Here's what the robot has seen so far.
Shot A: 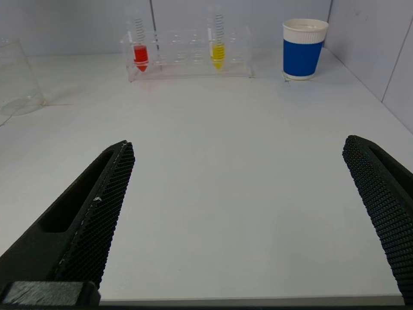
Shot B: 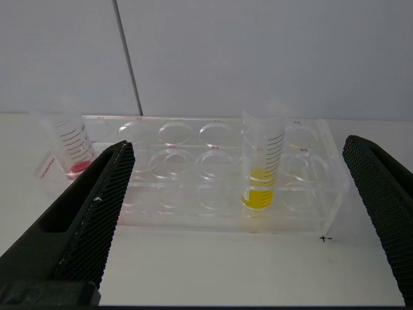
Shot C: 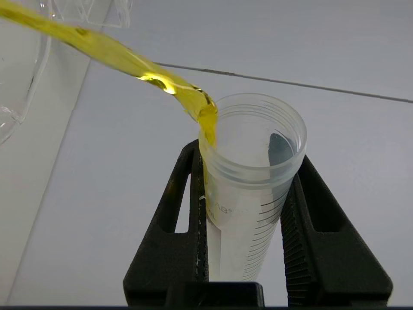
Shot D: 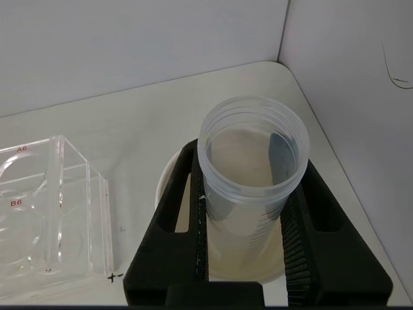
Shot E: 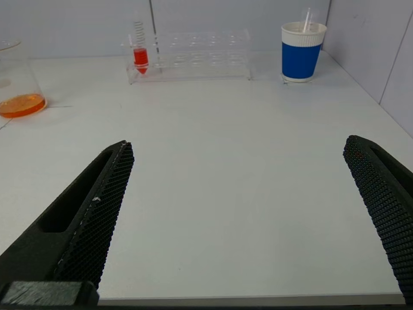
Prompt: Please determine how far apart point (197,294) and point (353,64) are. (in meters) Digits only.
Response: 0.503

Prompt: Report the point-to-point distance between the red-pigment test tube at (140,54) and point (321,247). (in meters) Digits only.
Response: 0.459

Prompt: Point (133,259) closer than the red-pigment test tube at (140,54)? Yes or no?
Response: Yes

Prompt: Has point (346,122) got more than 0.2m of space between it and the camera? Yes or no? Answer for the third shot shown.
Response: Yes

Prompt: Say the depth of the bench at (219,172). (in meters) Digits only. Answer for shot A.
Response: 0.323

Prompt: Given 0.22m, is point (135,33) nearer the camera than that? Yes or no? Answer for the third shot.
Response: No

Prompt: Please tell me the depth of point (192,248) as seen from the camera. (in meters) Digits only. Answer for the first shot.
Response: 0.244

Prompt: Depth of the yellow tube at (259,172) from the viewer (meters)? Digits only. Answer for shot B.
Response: 0.204

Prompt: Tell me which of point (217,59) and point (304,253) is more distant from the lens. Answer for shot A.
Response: point (217,59)

